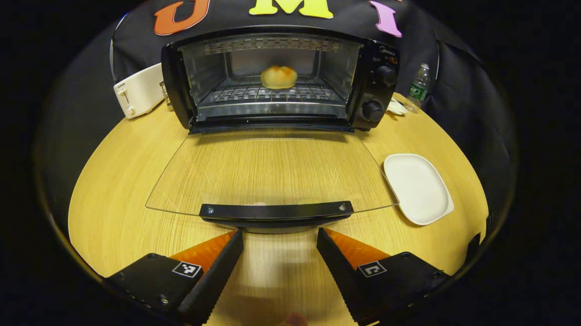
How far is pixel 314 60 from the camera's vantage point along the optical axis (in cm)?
31.5

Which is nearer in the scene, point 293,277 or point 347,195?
point 293,277

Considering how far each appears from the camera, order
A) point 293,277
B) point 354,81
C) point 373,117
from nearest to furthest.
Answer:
point 293,277 < point 354,81 < point 373,117

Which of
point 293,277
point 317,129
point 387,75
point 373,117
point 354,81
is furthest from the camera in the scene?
point 317,129

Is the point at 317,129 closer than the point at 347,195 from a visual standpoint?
No

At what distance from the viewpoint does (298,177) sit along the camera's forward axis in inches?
7.56

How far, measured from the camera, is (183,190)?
167mm

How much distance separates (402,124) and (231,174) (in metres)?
0.391

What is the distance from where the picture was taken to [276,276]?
112mm

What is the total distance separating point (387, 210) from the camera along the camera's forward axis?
0.165 meters

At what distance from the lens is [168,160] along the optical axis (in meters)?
0.197

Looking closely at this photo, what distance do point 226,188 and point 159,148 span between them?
0.170 metres

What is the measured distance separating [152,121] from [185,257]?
38.5cm

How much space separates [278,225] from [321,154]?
0.128 metres

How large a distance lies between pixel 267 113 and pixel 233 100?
66 millimetres

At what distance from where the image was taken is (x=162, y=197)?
0.155 metres

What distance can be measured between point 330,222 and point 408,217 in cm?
11.0

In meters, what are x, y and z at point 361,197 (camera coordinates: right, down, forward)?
(0.086, 0.046, 0.177)

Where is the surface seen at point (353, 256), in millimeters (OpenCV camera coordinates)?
(45, 73, 88)

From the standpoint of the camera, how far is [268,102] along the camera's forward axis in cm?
22.1

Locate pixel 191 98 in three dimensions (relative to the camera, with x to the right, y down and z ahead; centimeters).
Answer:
(-14.7, -11.2, 18.9)

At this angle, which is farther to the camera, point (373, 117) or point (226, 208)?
point (373, 117)

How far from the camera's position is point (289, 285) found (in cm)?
10.6
